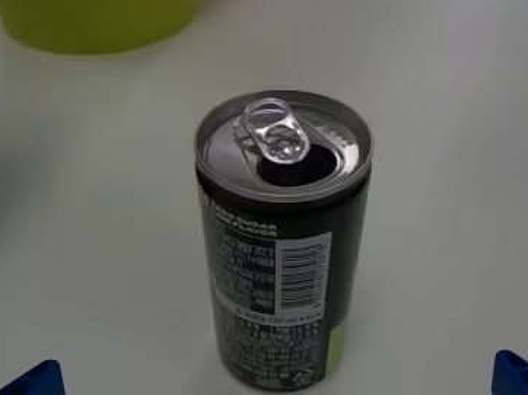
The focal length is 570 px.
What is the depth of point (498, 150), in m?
0.34
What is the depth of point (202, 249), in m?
0.28
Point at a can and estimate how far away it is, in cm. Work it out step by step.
Location: (282, 238)
Opposite edges: (204, 241), (359, 241)
Size in the image = 359 − 204 = 155 px
Real size ≈ 4.8 cm
Distance = focal length × real size ÷ size in the image = 570 × 4.8 ÷ 155 = 17.7 cm
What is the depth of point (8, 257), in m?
0.27
